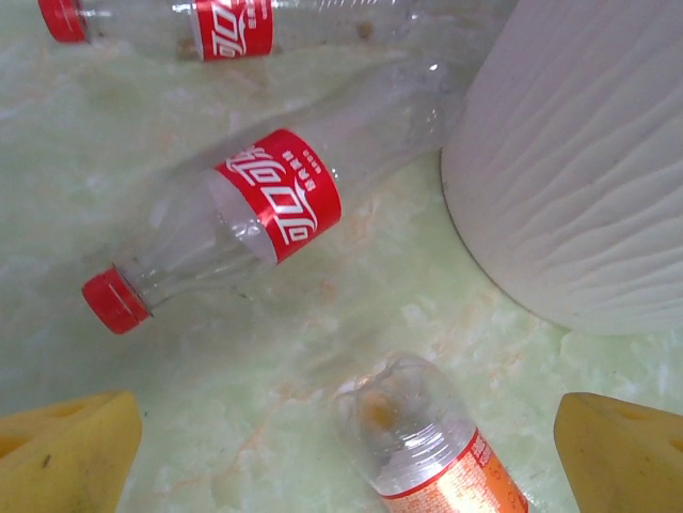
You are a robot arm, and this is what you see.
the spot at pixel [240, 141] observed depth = 28 cm
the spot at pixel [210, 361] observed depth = 23 cm
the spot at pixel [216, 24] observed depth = 25 cm
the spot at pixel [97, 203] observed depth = 25 cm
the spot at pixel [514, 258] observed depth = 25 cm
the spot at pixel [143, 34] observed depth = 27 cm
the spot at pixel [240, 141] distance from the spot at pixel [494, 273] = 19 cm
